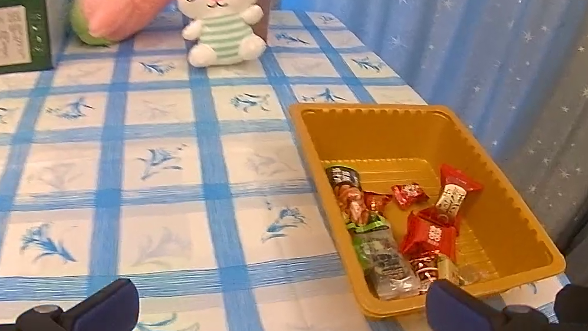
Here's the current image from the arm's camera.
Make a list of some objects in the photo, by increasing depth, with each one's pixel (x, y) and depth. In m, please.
1. red snack packet: [423, 236], 0.411 m
2. red snack packet: [375, 202], 0.452 m
3. red snack packet: [456, 185], 0.452 m
4. red snack packet: [406, 195], 0.477 m
5. orange plastic tray: [388, 146], 0.538 m

